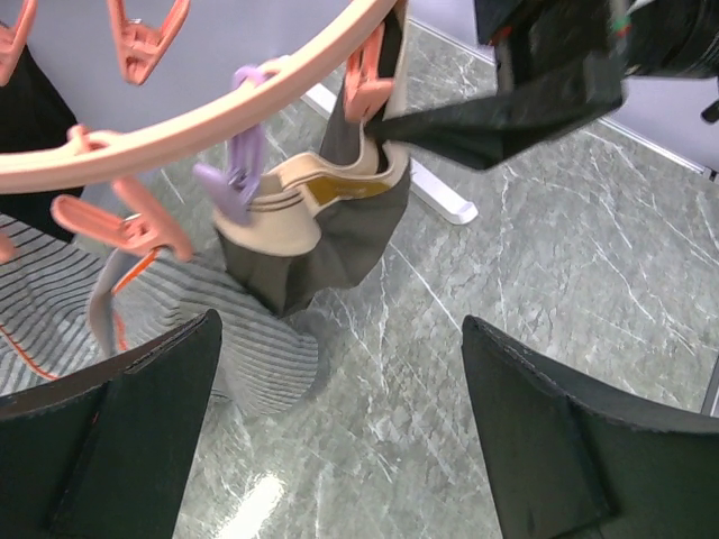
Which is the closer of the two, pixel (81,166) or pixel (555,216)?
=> That's pixel (81,166).
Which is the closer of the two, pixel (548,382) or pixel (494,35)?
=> That's pixel (548,382).
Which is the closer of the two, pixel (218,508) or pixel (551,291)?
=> That's pixel (218,508).
